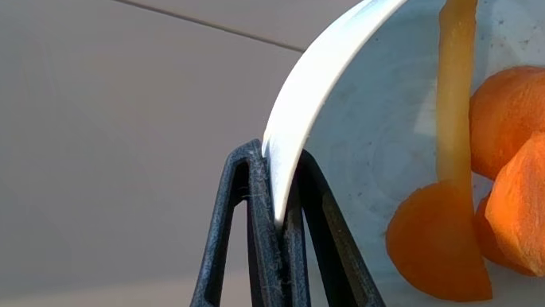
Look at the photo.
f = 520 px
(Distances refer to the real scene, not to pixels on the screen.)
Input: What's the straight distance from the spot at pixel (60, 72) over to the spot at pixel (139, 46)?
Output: 2.7 inches.
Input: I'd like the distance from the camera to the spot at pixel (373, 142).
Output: 6.8 inches.
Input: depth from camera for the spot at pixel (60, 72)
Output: 11.8 inches.
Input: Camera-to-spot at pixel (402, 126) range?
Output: 6.9 inches.
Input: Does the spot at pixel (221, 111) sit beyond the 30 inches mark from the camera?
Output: No.
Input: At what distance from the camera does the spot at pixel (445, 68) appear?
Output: 6.4 inches.
